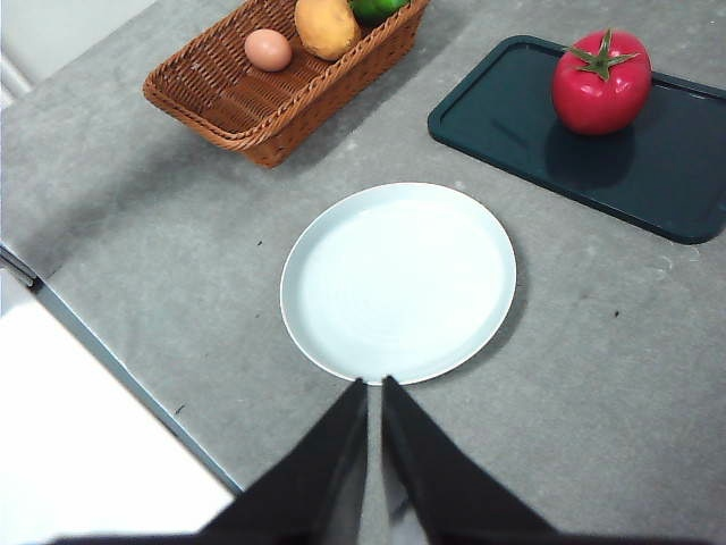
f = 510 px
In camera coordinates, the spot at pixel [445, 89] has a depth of 53.1 centimeters.
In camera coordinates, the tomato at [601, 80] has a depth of 39.7 centimeters.
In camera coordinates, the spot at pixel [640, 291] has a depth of 36.7 centimeters.
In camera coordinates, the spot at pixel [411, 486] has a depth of 8.0 centimeters.
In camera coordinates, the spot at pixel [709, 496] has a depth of 29.1 centimeters.
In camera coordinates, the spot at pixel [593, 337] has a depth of 35.6 centimeters.
